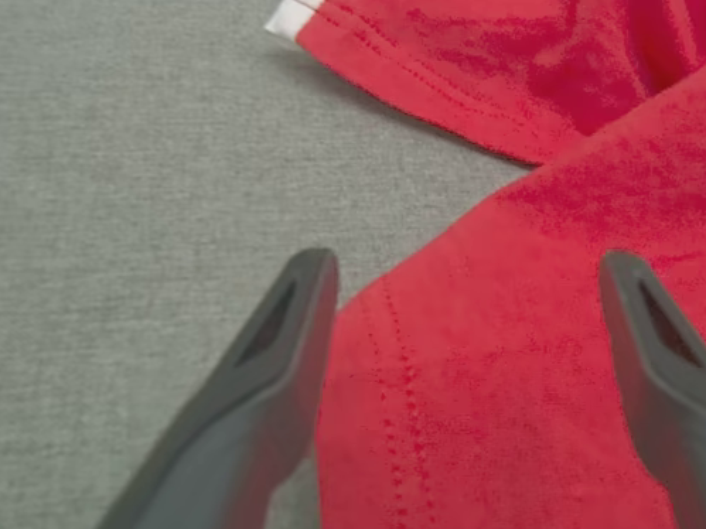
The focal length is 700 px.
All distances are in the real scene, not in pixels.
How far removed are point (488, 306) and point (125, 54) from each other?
138mm

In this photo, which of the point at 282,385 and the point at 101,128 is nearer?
the point at 282,385

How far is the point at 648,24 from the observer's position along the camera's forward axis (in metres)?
0.189

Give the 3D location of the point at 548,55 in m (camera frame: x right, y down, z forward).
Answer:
(0.056, -0.061, 0.192)

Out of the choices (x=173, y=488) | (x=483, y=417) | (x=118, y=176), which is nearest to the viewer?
(x=173, y=488)

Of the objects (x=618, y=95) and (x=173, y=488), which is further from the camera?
(x=618, y=95)

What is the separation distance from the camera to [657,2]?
18.7 centimetres

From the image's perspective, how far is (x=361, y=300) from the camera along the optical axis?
14.8 centimetres

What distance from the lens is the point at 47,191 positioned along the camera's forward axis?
0.175m

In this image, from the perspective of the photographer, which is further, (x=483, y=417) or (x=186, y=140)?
(x=186, y=140)

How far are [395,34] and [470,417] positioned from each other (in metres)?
0.116

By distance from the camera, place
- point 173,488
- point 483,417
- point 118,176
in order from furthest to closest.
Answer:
point 118,176, point 483,417, point 173,488

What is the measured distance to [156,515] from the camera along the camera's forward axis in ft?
0.229

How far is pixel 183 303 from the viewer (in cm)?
15.4

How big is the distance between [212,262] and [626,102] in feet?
0.394

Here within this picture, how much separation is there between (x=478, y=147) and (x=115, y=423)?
11.3 centimetres

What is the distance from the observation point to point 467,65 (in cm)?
19.6

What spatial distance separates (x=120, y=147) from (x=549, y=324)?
0.380ft

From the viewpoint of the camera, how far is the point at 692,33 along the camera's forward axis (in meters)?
0.191

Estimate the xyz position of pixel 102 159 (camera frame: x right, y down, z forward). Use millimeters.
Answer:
(-60, -26, 183)

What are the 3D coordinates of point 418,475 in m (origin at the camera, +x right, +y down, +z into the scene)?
(0.012, 0.039, 0.129)

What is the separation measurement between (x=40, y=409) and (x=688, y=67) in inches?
7.04

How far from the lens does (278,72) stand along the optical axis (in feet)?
0.696
